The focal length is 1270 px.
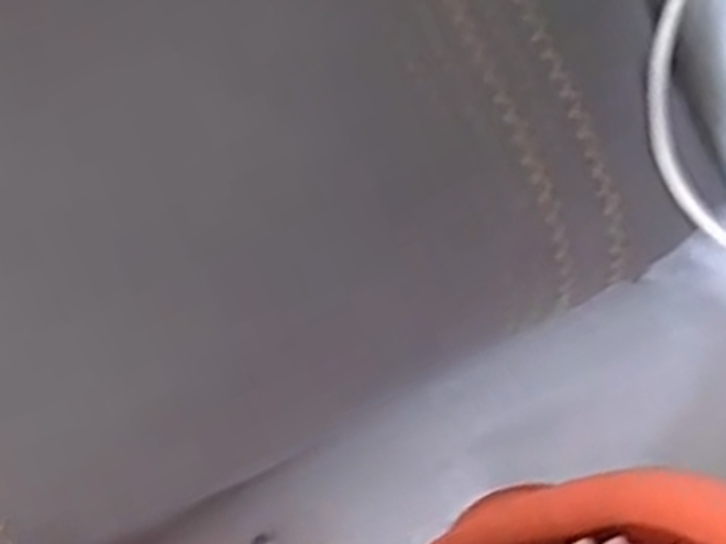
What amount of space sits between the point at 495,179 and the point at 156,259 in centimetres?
18.0

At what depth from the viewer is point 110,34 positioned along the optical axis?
0.644m

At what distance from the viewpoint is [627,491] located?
0.588m

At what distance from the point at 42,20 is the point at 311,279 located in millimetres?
186

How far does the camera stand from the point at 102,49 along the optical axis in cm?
64.3

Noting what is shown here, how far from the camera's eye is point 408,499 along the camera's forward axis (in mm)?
695

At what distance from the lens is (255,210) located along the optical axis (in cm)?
66.5

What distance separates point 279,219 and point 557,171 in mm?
148

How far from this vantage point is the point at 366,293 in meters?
0.683

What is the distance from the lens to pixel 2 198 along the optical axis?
626mm

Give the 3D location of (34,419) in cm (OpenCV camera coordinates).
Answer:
(-15.9, 7.2, 61.7)

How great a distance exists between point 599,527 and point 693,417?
0.155 meters

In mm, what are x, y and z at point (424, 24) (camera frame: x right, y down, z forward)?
(32, -126, 664)

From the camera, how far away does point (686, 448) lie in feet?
2.368

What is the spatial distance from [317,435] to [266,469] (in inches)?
1.35

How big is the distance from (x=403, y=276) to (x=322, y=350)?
5.9 centimetres

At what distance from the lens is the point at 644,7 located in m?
0.739

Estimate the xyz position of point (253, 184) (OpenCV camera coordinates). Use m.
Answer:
(-0.056, -0.045, 0.663)
